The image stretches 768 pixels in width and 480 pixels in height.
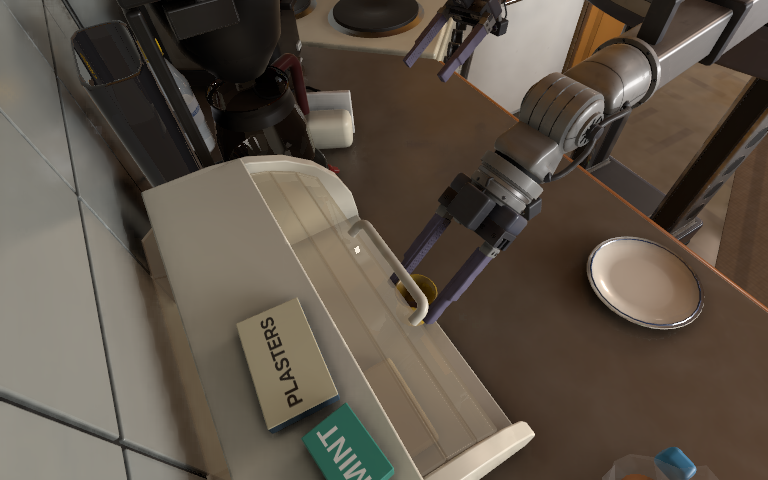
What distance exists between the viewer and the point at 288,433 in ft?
0.913

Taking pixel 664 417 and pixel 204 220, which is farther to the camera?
pixel 664 417

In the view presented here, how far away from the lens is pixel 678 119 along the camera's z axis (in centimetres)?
208.6

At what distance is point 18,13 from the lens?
40.6 centimetres

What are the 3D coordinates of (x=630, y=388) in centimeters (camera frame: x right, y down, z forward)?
(27.2, 16.4, 45.8)

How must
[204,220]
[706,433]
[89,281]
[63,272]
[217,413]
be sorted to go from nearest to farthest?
1. [63,272]
2. [89,281]
3. [217,413]
4. [204,220]
5. [706,433]

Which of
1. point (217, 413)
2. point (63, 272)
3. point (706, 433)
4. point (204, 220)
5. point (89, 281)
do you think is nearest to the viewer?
point (63, 272)

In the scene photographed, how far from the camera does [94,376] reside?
8.53 inches

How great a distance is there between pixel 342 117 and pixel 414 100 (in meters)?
0.187

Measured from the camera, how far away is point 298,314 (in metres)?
0.318

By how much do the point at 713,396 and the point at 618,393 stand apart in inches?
3.93

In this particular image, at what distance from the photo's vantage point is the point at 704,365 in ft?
1.543

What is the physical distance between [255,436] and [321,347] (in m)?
0.073

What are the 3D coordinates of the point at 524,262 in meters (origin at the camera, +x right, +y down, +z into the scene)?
(0.191, 0.031, 0.564)

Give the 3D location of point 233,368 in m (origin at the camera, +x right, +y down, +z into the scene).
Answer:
(-0.111, 0.095, 0.307)

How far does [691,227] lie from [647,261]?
1.044m

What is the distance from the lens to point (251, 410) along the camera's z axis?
288mm

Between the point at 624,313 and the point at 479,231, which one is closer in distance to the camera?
the point at 479,231

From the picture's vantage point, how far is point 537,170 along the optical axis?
0.392 meters

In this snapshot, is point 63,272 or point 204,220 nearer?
point 63,272

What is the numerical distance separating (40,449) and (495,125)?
28.74 inches

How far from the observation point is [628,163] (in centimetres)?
191.2

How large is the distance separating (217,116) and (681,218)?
1.339 meters
